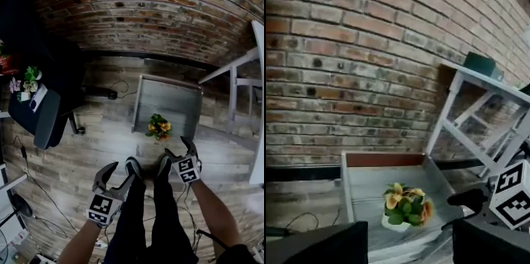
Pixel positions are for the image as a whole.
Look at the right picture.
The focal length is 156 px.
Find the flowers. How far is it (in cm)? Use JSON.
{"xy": [406, 204], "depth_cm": 29.6}
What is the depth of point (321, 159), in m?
0.746
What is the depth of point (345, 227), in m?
0.077
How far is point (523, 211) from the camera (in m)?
0.201
